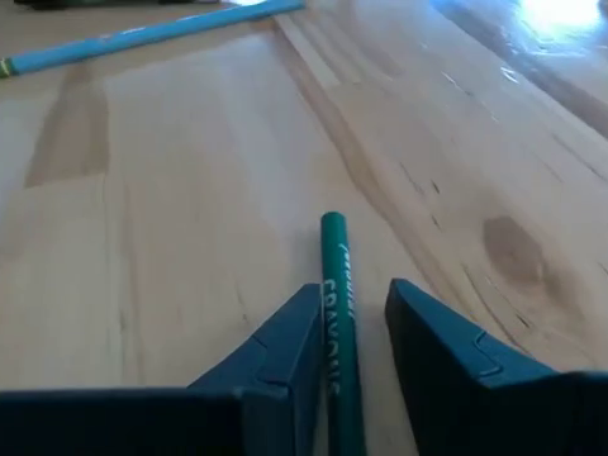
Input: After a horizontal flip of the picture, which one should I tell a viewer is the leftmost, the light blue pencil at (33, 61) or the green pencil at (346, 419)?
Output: the green pencil
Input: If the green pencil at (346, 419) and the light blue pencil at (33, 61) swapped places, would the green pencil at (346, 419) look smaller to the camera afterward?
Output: yes
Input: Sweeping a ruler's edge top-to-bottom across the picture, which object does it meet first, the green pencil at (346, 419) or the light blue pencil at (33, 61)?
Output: the light blue pencil
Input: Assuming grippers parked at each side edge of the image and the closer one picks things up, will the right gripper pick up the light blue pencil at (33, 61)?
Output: no
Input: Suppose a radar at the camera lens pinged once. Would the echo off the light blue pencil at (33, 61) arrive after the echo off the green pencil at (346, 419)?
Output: yes
